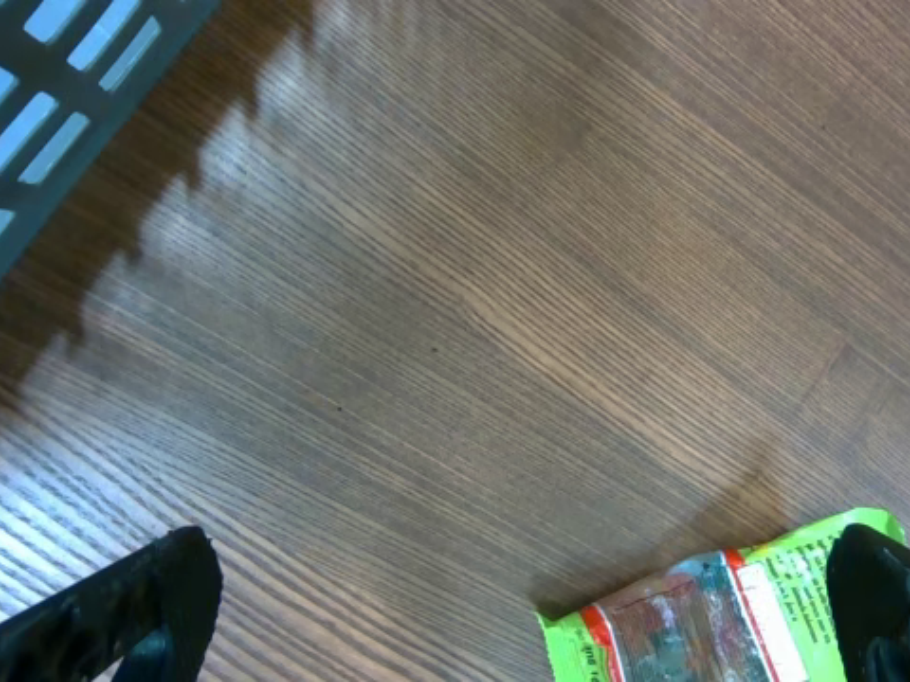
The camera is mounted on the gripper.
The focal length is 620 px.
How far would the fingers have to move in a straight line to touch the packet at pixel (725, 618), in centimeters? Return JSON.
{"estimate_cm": 21.3}
